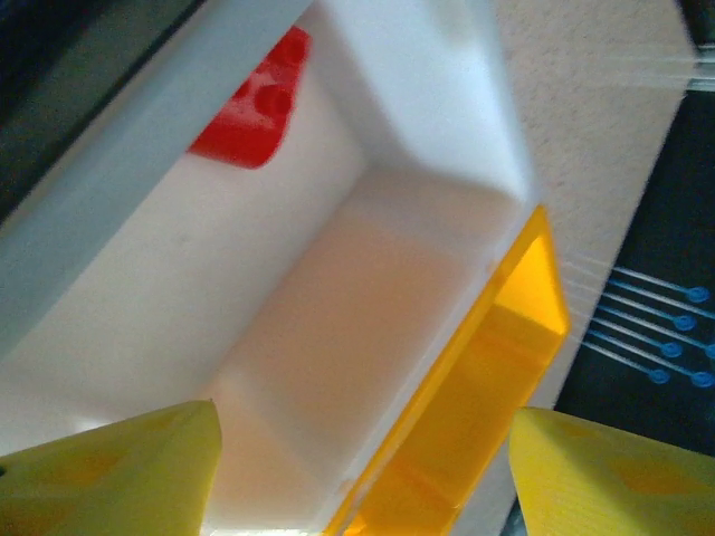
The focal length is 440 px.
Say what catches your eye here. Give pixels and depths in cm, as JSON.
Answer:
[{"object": "white bin", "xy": [335, 313], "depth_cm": 16.5}, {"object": "brick", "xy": [251, 112], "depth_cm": 13.0}]

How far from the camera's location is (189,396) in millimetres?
176

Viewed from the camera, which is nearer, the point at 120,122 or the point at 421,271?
the point at 120,122

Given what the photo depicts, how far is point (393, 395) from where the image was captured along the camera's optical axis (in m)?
0.143

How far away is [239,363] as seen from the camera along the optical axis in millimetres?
176

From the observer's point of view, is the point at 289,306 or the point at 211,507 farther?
the point at 289,306

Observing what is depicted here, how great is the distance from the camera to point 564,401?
61.5 cm

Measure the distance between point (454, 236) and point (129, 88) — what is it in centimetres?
11.9

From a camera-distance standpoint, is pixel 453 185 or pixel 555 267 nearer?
pixel 453 185

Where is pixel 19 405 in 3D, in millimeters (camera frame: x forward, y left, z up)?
(138, 109, -45)

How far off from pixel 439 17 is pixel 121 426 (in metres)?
0.111

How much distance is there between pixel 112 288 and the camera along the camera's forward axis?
5.52 inches

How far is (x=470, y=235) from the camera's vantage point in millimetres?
156

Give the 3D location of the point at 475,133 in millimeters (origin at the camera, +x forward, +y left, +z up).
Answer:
(136, -37, 42)

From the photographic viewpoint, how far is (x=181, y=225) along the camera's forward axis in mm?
147

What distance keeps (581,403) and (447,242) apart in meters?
0.558

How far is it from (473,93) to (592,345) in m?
0.573

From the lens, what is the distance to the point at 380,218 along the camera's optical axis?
0.179 m
